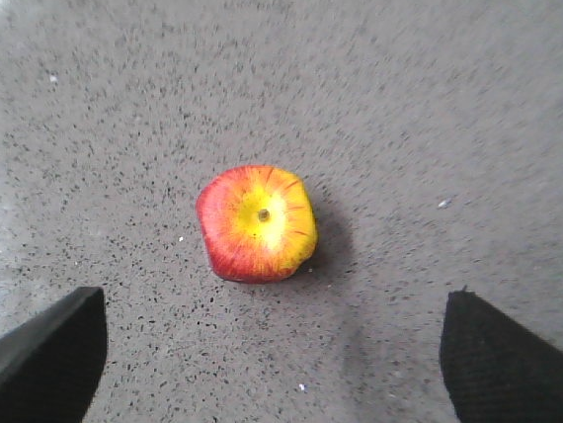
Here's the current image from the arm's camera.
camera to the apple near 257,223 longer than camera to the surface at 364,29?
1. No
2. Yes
1. No
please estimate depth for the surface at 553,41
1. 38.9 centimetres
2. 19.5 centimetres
1. 38.9 centimetres
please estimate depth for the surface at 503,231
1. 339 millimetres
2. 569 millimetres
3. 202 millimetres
1. 339 millimetres
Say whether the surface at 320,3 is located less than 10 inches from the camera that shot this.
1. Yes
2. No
2. No
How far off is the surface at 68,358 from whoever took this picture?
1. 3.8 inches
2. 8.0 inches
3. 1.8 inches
1. 3.8 inches
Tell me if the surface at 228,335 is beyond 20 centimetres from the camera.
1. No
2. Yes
2. Yes
